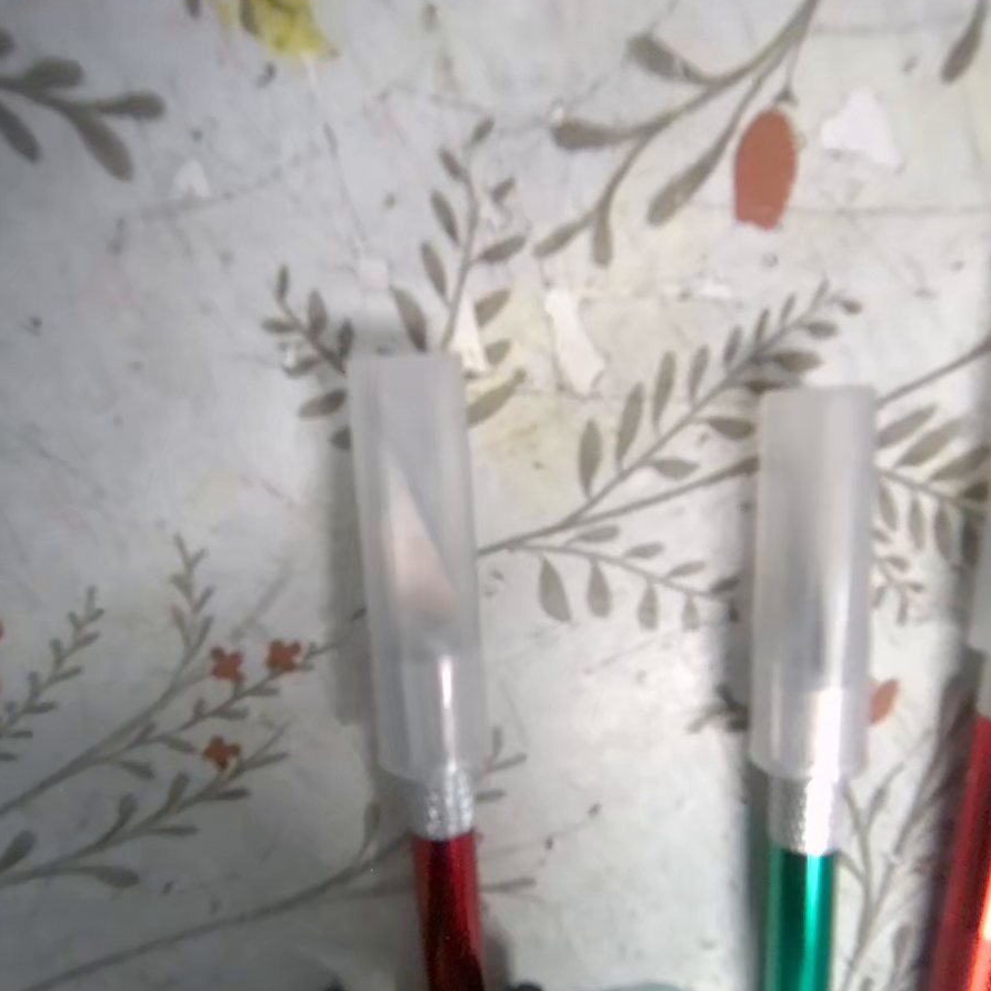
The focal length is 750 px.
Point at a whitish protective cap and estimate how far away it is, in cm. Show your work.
Pixel: (413, 687)
Edge pixels: (403, 356), (435, 788)
Apparent span = √((435 − 403)² + (788 − 356)²) = 433 px
Actual span ≈ 4.3 cm
Depth = focal length × actual span / apparent span = 750 × 4.3 / 433 = 7.4 cm
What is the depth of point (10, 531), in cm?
7.9
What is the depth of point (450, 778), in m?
0.082
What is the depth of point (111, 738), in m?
0.086
